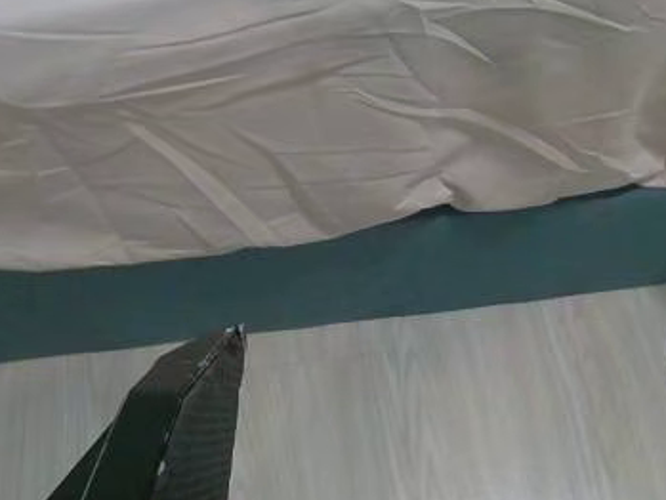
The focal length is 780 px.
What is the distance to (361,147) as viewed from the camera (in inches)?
21.72

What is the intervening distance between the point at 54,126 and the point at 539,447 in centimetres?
52.5

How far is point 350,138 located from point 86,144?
6.94 inches

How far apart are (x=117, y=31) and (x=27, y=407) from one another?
0.478 metres

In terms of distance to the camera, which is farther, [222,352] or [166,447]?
[222,352]

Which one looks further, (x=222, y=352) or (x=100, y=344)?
(x=100, y=344)

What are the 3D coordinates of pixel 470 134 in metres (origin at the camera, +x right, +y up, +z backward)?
(0.100, 0.082, -0.553)

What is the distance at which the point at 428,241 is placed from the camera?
680 mm

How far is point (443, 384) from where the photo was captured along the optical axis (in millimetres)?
791

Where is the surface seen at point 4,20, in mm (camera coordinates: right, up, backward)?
(-193, 136, -480)

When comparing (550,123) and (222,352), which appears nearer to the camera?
(222,352)

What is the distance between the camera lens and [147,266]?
677 millimetres

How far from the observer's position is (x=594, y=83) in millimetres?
517

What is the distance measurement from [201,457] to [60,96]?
45.4cm

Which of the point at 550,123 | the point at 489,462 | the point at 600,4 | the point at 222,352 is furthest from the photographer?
the point at 489,462

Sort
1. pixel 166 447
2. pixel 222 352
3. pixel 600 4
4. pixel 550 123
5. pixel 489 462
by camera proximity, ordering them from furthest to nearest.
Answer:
1. pixel 489 462
2. pixel 550 123
3. pixel 600 4
4. pixel 222 352
5. pixel 166 447

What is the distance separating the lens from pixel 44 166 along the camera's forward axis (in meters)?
0.550

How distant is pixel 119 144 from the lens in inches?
21.11

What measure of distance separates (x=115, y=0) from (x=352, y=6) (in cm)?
14.1

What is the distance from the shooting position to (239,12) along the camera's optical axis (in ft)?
1.552

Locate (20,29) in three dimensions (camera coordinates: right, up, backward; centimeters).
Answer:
(-18.4, 13.1, -47.9)

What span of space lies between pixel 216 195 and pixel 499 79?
219mm

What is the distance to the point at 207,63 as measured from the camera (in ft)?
1.607
